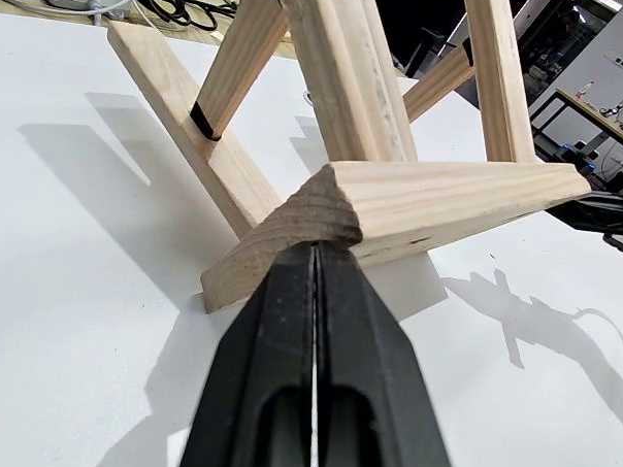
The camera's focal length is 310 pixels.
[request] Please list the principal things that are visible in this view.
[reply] Wooden beams, gripper fingers, white surface, cables, shadows
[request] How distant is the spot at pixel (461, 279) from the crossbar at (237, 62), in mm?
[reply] ~296 mm
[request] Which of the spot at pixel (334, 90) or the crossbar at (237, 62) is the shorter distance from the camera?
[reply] the spot at pixel (334, 90)
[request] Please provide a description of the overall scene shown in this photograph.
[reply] A structure made of pale wooden beams rests on a white surface and casts shadows across it. Dark gripper fingers extend from the bottom of the view towards the end of one beam. Cables and a cluttered room are visible in the background.
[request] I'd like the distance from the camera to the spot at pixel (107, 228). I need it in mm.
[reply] ~206 mm
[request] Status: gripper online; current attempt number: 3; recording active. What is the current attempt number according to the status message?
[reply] 3
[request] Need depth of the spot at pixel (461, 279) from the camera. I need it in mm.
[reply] ~335 mm
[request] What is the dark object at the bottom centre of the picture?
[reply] A pair of gripper fingers
